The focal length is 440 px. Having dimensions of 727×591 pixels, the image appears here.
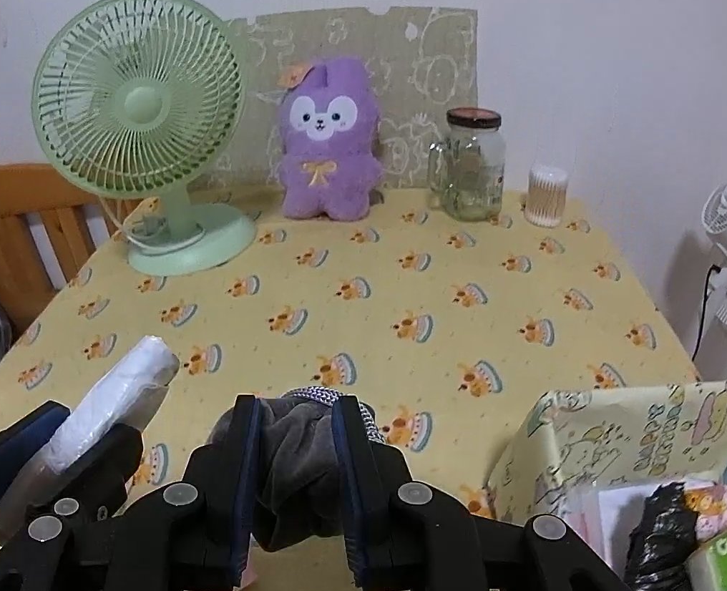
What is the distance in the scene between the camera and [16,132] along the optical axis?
58.8 centimetres

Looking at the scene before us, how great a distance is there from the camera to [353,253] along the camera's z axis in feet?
1.655

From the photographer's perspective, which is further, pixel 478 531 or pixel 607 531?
pixel 607 531

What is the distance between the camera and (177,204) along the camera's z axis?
497 mm

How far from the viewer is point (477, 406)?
31.6 cm

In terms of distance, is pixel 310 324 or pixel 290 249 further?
pixel 290 249

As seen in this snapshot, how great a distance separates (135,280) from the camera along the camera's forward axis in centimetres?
46.9

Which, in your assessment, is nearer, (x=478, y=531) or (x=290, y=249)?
(x=478, y=531)

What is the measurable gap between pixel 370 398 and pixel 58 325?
34.8cm

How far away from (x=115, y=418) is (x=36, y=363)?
0.337m

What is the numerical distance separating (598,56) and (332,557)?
0.694 meters

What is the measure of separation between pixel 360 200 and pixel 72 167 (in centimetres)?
34.9

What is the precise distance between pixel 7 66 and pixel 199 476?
33.77 inches

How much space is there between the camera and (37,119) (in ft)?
0.990

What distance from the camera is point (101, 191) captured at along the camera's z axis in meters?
0.379

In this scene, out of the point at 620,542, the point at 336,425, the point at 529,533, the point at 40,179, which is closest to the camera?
the point at 529,533

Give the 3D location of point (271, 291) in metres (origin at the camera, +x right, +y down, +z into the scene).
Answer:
(-0.094, -0.004, 0.445)

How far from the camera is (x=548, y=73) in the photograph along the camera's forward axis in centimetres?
54.8

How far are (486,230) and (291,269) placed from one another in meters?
0.252

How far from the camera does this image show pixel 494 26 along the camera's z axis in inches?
20.34

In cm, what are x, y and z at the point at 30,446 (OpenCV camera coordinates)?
(-10.5, 5.0, 10.6)

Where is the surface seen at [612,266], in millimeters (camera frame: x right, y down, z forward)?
(302, -34, 472)

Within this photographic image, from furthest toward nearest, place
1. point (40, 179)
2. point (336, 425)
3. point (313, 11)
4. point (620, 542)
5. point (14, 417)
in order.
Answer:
point (40, 179) > point (313, 11) > point (14, 417) > point (620, 542) > point (336, 425)
